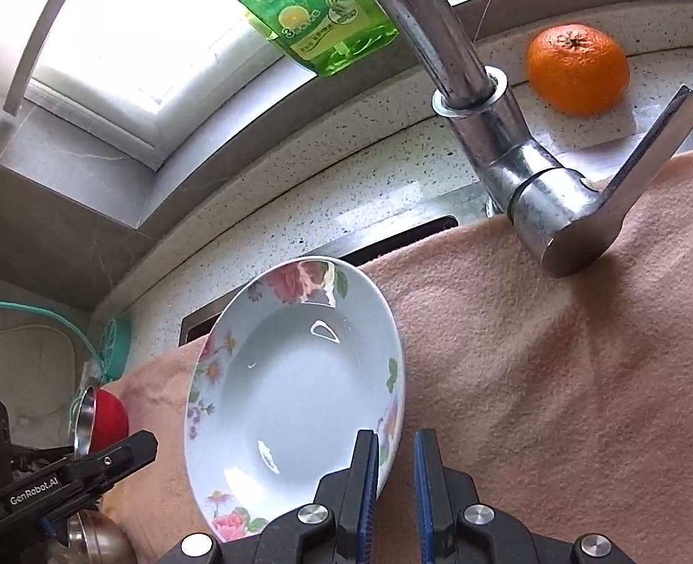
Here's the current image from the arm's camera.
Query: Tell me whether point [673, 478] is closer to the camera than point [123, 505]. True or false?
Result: true
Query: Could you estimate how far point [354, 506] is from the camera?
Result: about 7.7 cm
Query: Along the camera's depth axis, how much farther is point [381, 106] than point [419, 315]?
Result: about 10.4 cm
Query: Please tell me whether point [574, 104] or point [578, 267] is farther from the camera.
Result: point [574, 104]
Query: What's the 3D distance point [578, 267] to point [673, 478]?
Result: about 10.2 cm
